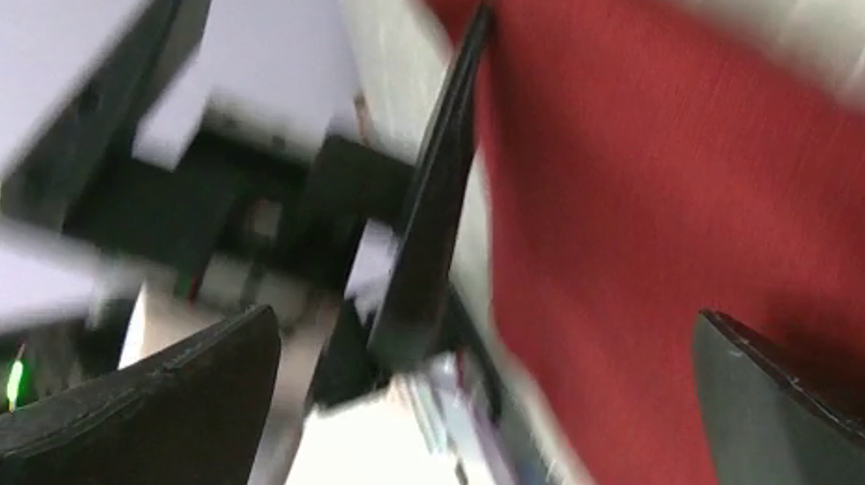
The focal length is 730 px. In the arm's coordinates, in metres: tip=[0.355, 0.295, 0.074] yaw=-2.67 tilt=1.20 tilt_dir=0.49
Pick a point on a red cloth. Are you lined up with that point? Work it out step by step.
Red cloth: pixel (672, 175)
Where the gripper would land, going straight down: (716, 249)
Offset right in the picture ≈ -0.020 m
Offset up in the picture ≈ 0.005 m
Picture right, in the arm's axes = (cos(yaw), sin(yaw)) = (cos(-2.67), sin(-2.67)) = (-0.891, -0.454)
Picture up, in the arm's axes = (-sin(yaw), cos(yaw)) = (0.454, -0.891)
Move = offset right × picture right + offset up × picture up = -0.020 × (-0.891, -0.454) + 0.005 × (0.454, -0.891) = (0.020, 0.005) m
Target = tip + move = (0.355, 0.295) + (0.020, 0.005) = (0.375, 0.300) m
Distance to move = √(0.020² + 0.005²) = 0.021 m
Lined up (within 0.02 m)? 0.021 ≥ 0.02, so no
